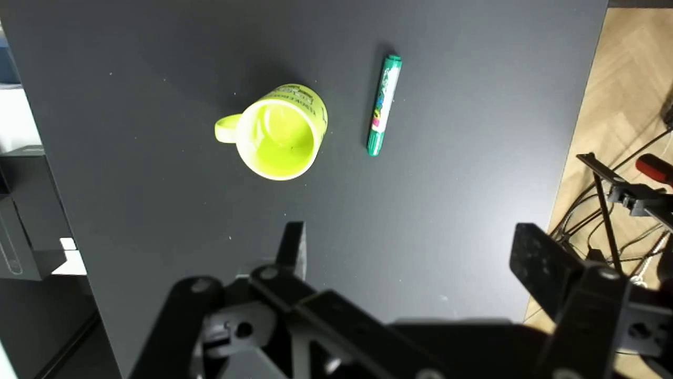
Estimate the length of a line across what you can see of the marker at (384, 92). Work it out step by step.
Real span ≈ 11.8 cm
Endpoints: (370, 155), (394, 55)
Span in the image = sqrt((394 - 370)^2 + (155 - 55)^2) = 103 px
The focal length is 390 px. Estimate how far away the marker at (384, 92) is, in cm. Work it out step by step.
Distance from the camera = focal length * real span / span in the image = 390 * 11.8 / 103 = 44.7 cm
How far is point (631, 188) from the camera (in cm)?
45.2
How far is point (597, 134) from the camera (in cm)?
121.2
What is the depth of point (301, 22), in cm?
43.8
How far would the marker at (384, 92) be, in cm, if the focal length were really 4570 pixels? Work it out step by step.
Distance from the camera = focal length * real span / span in the image = 4570 * 11.8 / 103 = 523.6 cm
